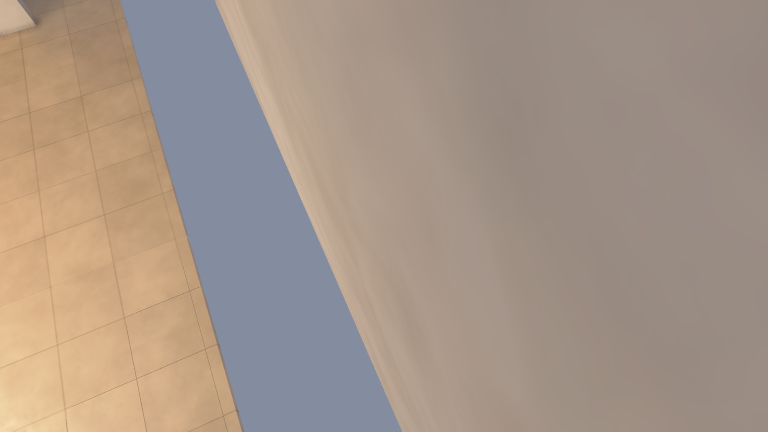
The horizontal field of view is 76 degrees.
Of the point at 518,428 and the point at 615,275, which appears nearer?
the point at 615,275

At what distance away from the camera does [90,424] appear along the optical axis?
2245 millimetres

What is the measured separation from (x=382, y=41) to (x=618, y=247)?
25.1 cm

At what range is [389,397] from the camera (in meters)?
2.105

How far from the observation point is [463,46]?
0.259 m

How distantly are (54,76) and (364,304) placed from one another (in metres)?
3.107

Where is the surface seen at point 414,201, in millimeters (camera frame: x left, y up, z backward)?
(-29, 14, -474)

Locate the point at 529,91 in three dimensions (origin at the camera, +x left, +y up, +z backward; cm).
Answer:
(-6.4, 5.5, -21.7)

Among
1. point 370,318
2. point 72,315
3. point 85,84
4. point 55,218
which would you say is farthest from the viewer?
point 85,84

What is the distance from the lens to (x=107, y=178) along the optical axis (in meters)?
2.918

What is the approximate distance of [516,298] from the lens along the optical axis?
1.063 feet

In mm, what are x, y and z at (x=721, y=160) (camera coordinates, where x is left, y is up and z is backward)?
(-95, 16, -140)

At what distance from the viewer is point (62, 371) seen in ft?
7.764

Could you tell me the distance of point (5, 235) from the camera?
9.010 feet

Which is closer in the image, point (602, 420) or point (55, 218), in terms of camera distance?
point (602, 420)

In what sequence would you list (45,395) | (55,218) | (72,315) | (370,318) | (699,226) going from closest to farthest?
1. (699,226)
2. (370,318)
3. (45,395)
4. (72,315)
5. (55,218)

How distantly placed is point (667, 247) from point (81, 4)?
14.929ft

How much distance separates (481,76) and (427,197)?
18.3 centimetres

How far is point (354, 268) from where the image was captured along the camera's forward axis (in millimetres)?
1334

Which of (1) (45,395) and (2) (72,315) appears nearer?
(1) (45,395)

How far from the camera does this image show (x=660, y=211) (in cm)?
17.0

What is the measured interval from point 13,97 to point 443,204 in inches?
152.55

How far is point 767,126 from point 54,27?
4478 mm
